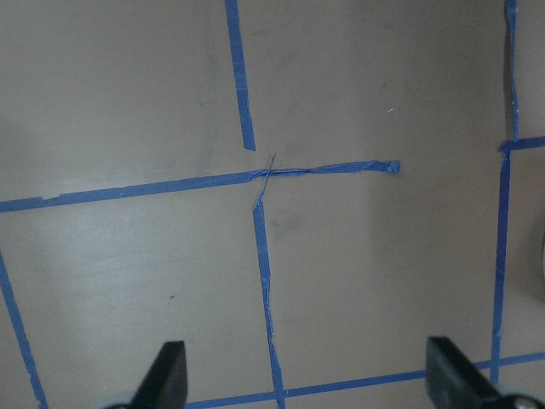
Estimate the camera's range to the point at <221, 361>. Measure in inches. Return JSON.
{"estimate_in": 16.1}
If you measured straight from the point at <137, 42> to the point at <291, 224> with a ruler, what would you get (inches)? Return JSON.
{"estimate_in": 8.1}
camera to the point at <137, 42> distance pls
Measure in inches. Return JSON.
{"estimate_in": 12.8}
